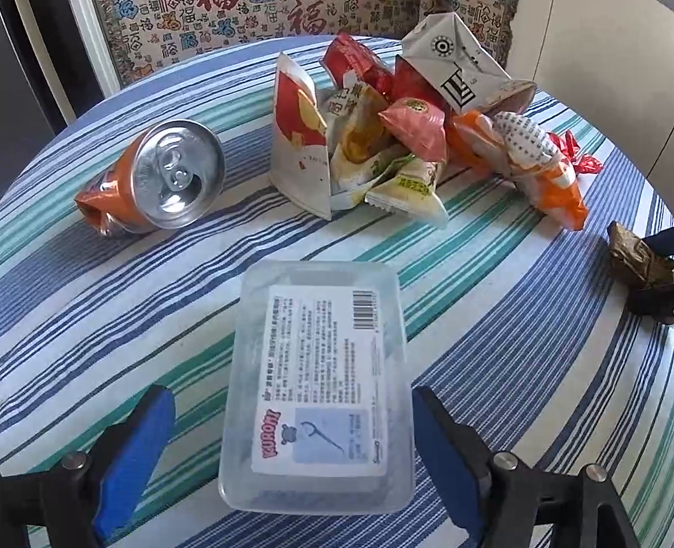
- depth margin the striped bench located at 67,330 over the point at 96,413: 21 mm
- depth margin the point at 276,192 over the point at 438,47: 60 mm
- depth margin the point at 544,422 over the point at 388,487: 30 mm
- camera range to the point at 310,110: 150 mm
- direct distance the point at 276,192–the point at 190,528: 181 mm
